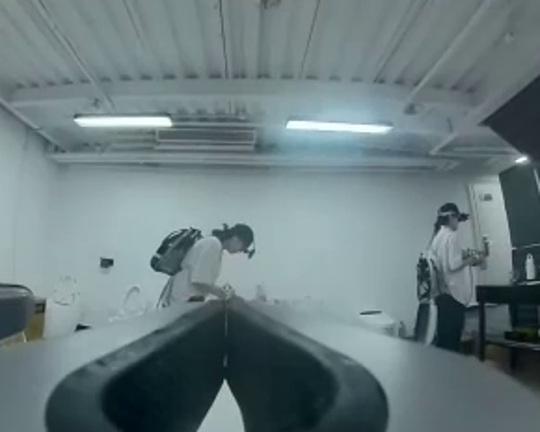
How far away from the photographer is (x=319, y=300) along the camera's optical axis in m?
3.66

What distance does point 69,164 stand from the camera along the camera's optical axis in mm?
3765

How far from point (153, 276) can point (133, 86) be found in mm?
2486

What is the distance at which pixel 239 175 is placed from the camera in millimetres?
3972

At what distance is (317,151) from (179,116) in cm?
194.4

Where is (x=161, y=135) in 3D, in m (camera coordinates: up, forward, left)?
(0.983, 3.208, 1.345)

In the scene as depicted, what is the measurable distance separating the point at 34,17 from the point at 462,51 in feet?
12.54

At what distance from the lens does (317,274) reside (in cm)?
383.3

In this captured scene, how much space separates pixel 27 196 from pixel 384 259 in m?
5.04

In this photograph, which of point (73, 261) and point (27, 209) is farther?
point (73, 261)

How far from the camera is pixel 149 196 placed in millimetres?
3821

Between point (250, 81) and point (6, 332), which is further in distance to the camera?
point (250, 81)

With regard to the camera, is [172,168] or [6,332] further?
[172,168]

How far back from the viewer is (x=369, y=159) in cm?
378.8

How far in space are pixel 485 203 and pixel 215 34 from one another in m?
4.82

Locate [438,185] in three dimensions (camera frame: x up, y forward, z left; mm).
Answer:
(409, 4223, -2683)

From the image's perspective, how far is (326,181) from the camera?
4058mm

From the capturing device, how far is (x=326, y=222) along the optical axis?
395.7 cm

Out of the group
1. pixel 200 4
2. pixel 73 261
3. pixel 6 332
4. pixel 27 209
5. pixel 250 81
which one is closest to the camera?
pixel 6 332

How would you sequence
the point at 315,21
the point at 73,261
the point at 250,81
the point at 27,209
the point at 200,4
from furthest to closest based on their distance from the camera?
1. the point at 73,261
2. the point at 27,209
3. the point at 250,81
4. the point at 315,21
5. the point at 200,4

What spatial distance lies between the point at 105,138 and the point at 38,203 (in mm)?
1401

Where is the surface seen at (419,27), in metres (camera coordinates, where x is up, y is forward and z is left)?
(1.468, 1.876, -1.279)

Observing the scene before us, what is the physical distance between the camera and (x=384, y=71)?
246.3cm
